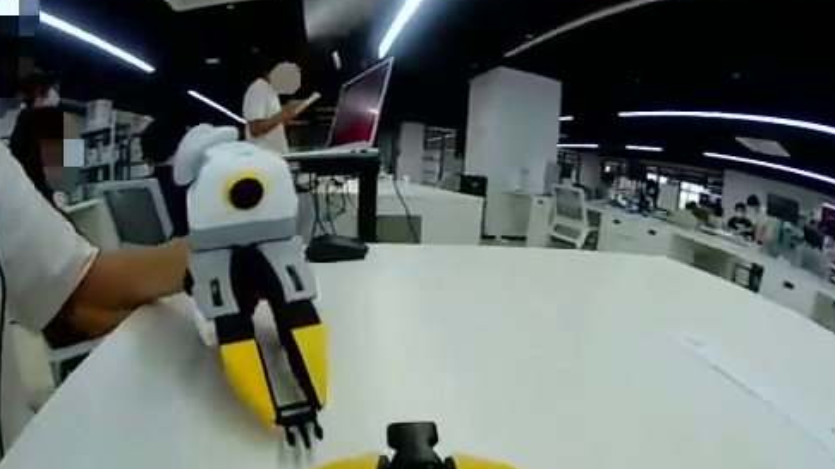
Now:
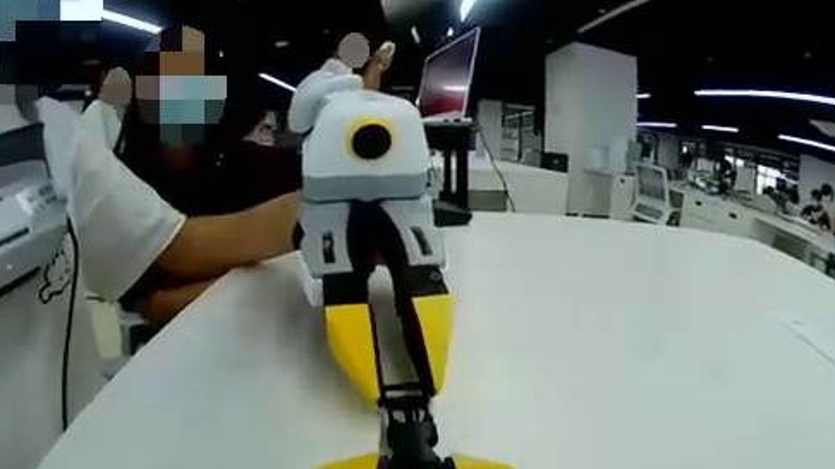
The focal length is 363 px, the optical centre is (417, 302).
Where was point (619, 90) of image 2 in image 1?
[542, 113]
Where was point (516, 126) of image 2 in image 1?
[437, 148]
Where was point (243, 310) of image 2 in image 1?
[153, 343]
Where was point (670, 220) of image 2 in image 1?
[588, 239]
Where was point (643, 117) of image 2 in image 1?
[565, 139]
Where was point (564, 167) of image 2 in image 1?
[482, 190]
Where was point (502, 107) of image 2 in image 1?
[424, 129]
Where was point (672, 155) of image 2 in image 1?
[594, 174]
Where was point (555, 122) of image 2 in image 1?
[476, 145]
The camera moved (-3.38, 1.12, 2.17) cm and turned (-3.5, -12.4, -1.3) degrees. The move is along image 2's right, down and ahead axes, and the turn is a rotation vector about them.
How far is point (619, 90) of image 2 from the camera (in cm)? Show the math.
Match in image 1: (542, 113)
Lens distortion: too large to triangulate
Depth: about 367.9 cm
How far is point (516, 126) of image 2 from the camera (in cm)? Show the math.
Match in image 1: (437, 148)
Lens distortion: too large to triangulate
Depth: about 492.1 cm
